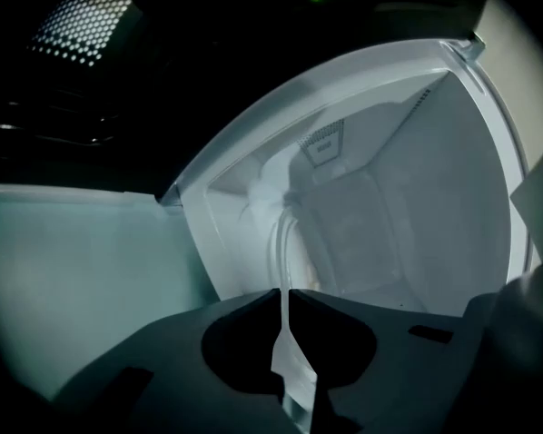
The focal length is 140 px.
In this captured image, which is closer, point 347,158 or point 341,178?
point 347,158

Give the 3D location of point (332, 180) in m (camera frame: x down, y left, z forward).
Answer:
(-0.081, -0.132, 0.276)

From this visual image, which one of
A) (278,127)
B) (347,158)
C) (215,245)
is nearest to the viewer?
(278,127)

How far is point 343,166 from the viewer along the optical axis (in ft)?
0.78

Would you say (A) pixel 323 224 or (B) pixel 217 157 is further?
(A) pixel 323 224

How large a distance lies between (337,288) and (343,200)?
0.21 metres

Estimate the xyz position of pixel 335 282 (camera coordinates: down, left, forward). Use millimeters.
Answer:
(156, -150, 283)

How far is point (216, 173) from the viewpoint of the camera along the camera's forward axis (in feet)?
0.28

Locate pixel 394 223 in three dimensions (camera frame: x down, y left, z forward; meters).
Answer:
(0.012, -0.248, 0.218)

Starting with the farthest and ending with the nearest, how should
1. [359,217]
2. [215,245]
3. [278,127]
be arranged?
[359,217]
[215,245]
[278,127]

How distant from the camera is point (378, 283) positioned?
0.792 ft

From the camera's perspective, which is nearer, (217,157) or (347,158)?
(217,157)

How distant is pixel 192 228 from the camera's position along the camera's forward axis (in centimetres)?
9.5

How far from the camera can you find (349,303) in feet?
0.19

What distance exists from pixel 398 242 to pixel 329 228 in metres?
0.15

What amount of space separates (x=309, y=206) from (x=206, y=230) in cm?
24.6

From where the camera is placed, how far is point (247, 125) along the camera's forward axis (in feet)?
0.23

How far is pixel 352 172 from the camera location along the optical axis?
0.842 feet

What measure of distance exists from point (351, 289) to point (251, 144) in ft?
1.15

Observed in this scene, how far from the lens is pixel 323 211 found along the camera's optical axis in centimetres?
28.9

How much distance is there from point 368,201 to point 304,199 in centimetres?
13.9

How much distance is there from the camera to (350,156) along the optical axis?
0.20 m

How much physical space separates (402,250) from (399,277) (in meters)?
0.07
